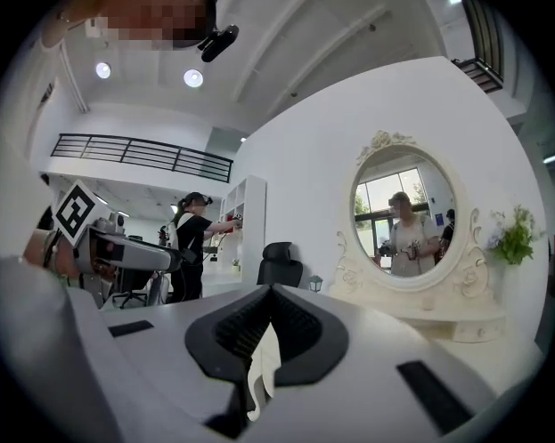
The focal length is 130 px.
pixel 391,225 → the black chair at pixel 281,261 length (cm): 74.5
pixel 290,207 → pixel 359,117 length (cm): 83.9
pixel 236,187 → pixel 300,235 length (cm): 117.2
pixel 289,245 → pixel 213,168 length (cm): 355.0
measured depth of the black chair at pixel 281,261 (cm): 98.9
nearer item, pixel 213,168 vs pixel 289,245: pixel 289,245
